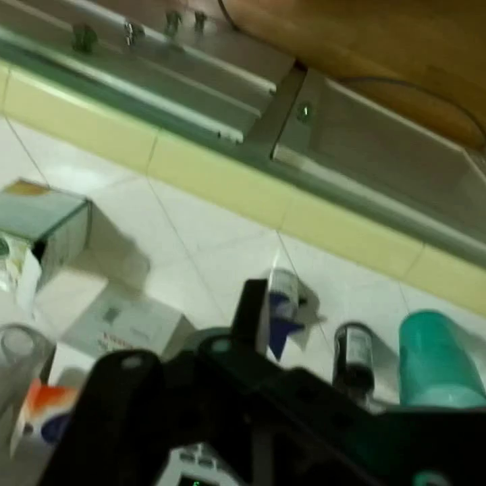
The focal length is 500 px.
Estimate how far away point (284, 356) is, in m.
0.82
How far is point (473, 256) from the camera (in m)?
0.76
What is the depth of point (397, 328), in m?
0.78
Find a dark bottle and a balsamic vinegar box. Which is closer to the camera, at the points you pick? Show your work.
Dark bottle: pixel (354, 338), depth ≈ 76.4 cm
Balsamic vinegar box: pixel (15, 235), depth ≈ 55.1 cm
Compare the depths: 55.1 < 76.4
Answer: balsamic vinegar box
